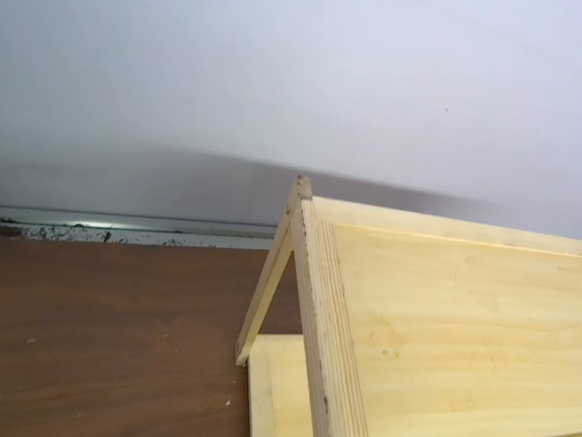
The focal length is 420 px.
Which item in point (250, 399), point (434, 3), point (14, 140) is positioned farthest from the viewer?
point (14, 140)

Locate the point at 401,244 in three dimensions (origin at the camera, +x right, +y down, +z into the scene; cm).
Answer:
(7.5, 1.7, 27.5)

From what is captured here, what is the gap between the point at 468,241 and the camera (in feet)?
0.967

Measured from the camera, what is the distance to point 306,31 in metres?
0.368

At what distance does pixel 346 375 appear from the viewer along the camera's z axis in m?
0.202

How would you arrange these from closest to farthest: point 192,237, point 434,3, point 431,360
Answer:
point 431,360 < point 434,3 < point 192,237

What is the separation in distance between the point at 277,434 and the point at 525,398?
22.5cm

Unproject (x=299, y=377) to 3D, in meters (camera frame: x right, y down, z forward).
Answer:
(0.010, 0.144, 0.407)

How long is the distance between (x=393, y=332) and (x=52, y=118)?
34.9 cm

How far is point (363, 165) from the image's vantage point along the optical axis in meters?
0.487

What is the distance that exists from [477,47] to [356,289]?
272 mm

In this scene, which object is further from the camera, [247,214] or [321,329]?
[247,214]

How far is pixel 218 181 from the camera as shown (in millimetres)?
496

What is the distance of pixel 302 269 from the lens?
0.231 meters

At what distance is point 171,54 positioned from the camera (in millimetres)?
384

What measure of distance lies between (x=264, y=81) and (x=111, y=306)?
0.241 m

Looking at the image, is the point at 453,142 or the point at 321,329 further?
the point at 453,142

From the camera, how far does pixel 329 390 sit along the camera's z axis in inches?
7.56

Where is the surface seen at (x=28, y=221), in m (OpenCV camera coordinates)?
(-0.248, 0.005, 0.492)

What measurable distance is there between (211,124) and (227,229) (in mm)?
136

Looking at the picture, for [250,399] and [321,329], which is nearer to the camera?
[321,329]

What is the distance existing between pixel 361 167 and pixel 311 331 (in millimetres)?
310

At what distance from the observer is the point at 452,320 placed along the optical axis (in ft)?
0.816
